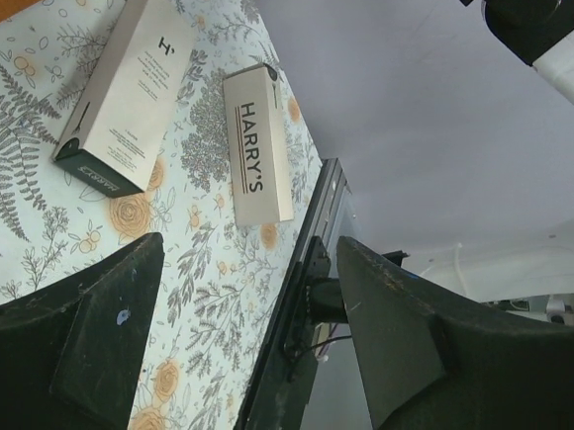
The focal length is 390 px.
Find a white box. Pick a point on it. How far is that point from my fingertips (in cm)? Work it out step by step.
Where the fingertips would meet: at (248, 243), depth ~ 14.9 cm
White box: at (109, 143), depth ~ 25.1 cm
Forward = object depth - fingertip depth = 25.1 - 14.9 = 10.2 cm
Right of the fingertips ~ -9.1 cm
Down from the fingertips ~ -5.2 cm
Distance = sqrt(forward**2 + right**2 + down**2) = sqrt(10.2**2 + (-9.1)**2 + (-5.2)**2) = 14.6 cm
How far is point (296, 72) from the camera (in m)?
0.63
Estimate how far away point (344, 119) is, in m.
0.67
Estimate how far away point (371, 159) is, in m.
0.71
